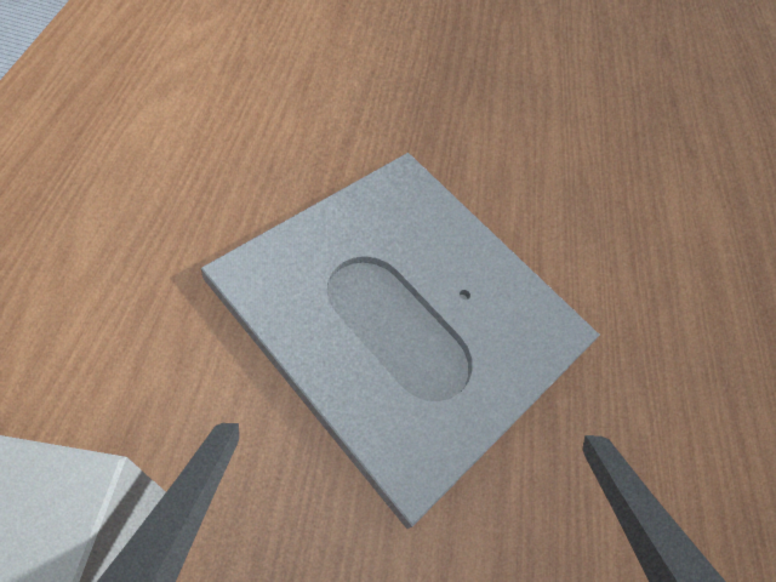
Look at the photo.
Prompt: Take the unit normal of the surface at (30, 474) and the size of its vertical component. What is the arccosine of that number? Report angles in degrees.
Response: 0°.

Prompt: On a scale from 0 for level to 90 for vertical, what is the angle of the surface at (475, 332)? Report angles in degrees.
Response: 0°.

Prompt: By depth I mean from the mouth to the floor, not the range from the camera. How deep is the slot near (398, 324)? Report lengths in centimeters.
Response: 0.5 centimetres.

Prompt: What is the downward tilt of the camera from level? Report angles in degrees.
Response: 59°.

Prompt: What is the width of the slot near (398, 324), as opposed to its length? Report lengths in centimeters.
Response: 3.0 centimetres.

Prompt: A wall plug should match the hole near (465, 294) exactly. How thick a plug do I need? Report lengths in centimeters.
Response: 0.5 centimetres.

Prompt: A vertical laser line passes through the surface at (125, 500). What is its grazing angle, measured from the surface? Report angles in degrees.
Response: 0°.

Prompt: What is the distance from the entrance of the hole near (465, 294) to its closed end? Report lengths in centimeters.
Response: 0.4 centimetres.

